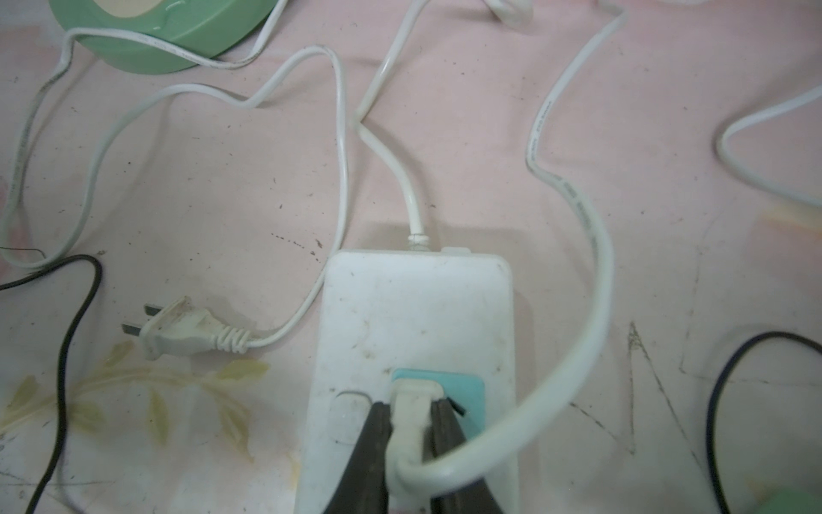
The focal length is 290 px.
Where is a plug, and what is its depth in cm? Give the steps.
Position in the image: (181, 330)
Endpoints: (184, 296), (189, 355)
Size in pixels = sqrt((189 - 184)**2 + (355 - 296)**2) = 59 px
True size ~ 2.9 cm
Depth = focal length * true size / size in pixels = 290 * 2.9 / 59 = 14.3 cm
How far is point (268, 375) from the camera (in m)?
0.144
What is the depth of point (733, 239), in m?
0.135
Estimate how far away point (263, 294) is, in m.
0.155
